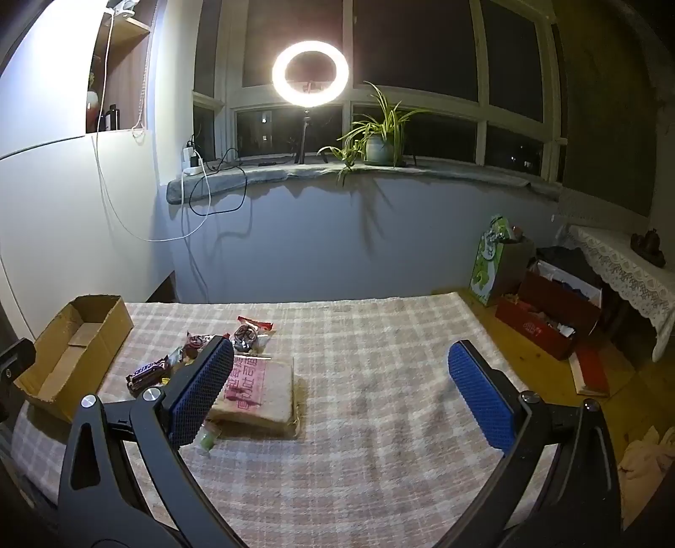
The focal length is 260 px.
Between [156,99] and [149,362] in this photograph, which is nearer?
[149,362]

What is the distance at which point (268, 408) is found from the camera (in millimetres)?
233

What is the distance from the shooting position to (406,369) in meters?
0.32

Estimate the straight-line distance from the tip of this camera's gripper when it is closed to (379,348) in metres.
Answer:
0.25

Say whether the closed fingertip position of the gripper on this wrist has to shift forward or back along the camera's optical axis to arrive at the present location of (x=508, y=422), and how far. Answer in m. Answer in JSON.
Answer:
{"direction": "back", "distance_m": 0.073}

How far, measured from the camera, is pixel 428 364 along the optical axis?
1.067ft

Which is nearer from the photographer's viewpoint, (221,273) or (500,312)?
(500,312)

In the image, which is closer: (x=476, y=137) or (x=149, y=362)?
(x=149, y=362)

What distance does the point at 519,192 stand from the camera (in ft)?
2.56

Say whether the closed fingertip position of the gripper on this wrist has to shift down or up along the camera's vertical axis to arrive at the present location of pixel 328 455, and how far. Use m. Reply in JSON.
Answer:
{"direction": "down", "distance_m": 0.153}

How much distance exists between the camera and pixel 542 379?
511 mm

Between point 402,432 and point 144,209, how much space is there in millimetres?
869

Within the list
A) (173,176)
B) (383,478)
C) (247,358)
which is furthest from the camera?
(173,176)

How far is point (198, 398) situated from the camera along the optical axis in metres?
0.07

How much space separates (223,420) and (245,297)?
70.6 cm

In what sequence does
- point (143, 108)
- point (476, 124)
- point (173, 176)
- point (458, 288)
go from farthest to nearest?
point (476, 124) → point (458, 288) → point (173, 176) → point (143, 108)

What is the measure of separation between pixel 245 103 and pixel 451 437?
1.64 m

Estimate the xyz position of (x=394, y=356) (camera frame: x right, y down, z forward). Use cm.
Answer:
(7.8, 12.5, 34.3)

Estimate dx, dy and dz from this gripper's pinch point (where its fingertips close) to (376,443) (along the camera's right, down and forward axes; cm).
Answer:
(3.8, 14.7, 9.5)

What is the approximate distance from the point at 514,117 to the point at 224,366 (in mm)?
2055

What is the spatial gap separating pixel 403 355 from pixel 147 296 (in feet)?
2.54

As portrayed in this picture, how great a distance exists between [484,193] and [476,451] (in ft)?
2.71

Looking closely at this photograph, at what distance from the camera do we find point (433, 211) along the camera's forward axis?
0.81 metres

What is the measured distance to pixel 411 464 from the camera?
0.642 ft

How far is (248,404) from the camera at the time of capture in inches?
9.10

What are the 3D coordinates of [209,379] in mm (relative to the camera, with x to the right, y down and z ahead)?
(-47, 41, 80)

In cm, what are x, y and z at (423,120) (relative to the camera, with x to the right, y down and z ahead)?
(51.9, -89.3, 135.1)
